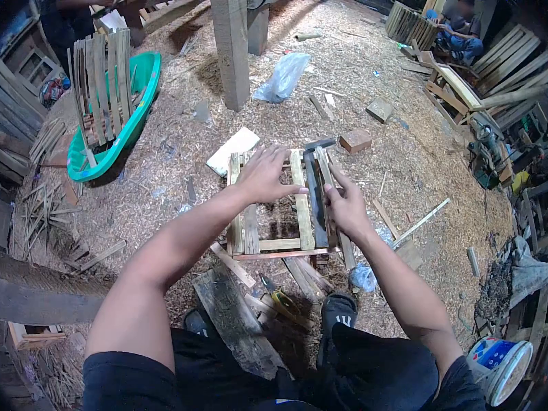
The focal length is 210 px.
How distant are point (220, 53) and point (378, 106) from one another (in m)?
0.751

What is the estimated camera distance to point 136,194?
0.658 metres

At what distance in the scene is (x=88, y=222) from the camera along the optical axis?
0.585 metres

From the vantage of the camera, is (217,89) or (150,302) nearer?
(150,302)

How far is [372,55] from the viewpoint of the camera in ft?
3.488

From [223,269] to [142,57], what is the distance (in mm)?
1016

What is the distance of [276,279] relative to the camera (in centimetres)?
61.2

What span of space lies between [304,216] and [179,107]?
720 mm

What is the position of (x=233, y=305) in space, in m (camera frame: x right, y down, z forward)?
(-0.112, 0.275, 0.529)

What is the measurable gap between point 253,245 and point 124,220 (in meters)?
0.545

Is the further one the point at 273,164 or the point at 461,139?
the point at 461,139

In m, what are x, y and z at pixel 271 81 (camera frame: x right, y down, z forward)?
(-0.007, -0.471, 0.698)

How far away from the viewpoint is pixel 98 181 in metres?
0.644

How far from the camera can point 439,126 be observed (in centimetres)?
87.0

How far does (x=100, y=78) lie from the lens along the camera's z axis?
0.391 meters

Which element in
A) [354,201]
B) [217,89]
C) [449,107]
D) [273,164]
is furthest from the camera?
[449,107]

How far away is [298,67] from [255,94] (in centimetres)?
20.3

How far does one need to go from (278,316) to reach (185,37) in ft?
4.816

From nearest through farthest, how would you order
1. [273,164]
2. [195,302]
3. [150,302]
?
[150,302] < [273,164] < [195,302]

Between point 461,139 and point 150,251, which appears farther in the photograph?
point 461,139

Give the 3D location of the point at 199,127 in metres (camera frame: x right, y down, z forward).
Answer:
(-0.286, -0.301, 0.733)

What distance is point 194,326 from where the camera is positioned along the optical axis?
52.4 cm

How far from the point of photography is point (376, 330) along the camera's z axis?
56.0 centimetres
